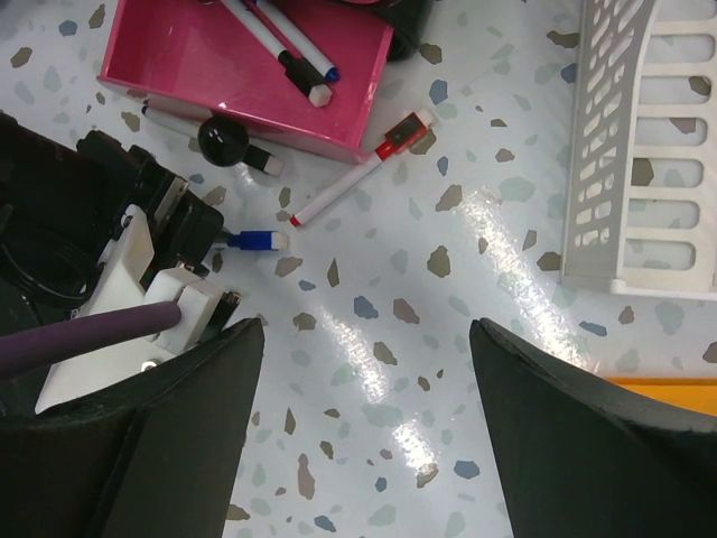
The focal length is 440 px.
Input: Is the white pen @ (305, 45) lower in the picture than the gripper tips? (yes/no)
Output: No
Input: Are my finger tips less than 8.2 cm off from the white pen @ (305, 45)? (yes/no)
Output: No
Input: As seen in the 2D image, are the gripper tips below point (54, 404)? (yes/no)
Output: No
